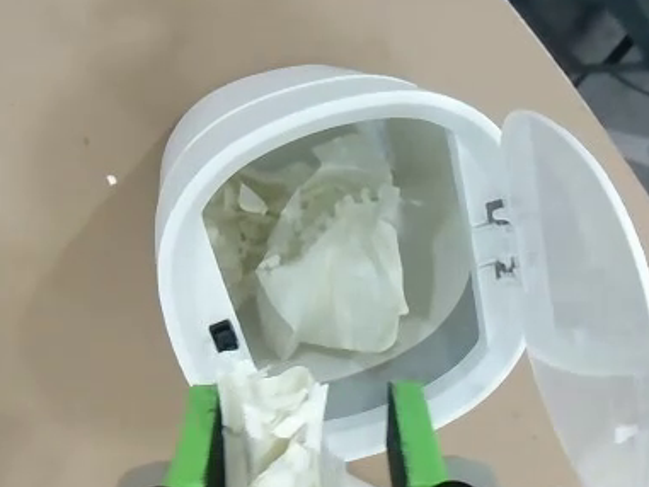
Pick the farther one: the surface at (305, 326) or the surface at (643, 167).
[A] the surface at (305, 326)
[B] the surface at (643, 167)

B

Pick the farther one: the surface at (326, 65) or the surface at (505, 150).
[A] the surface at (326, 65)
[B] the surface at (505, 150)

A

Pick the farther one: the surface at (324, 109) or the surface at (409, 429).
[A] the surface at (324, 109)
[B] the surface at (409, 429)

A

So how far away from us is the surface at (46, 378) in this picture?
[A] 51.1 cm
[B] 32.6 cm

B

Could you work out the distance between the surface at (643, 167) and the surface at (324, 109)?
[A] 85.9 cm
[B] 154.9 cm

B

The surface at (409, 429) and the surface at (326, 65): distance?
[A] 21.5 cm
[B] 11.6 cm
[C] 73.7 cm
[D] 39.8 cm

A

